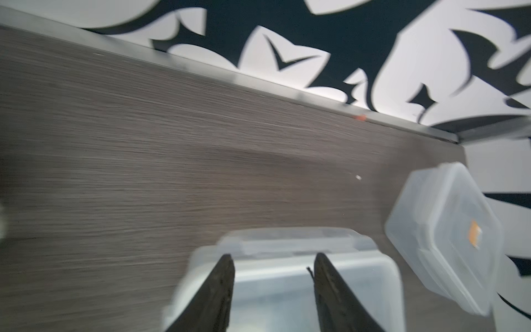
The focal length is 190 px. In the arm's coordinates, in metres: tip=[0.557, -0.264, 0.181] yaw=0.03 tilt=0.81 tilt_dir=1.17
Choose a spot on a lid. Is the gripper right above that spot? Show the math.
Lid: pixel (463, 230)
Going straight down, the gripper lands at: (221, 232)
Offset right in the image ≈ 0.372 m
Offset up in the image ≈ -0.005 m
Image right, in the arm's axes = (cos(yaw), sin(yaw)) = (cos(0.03), sin(0.03)) = (1.000, 0.030)
Image up, in the arm's axes = (-sin(yaw), cos(yaw)) = (-0.030, 1.000)
Move = offset right × image right + offset up × image up = 0.372 × (1.000, 0.030) + (-0.005) × (-0.030, 1.000) = (0.372, 0.006) m
Target = tip + move = (0.557, -0.264) + (0.372, 0.006) = (0.929, -0.258) m
Distance to move = √(0.372² + 0.006²) = 0.372 m
Lined up (within 0.02 m)? 0.372 ≥ 0.02, so no
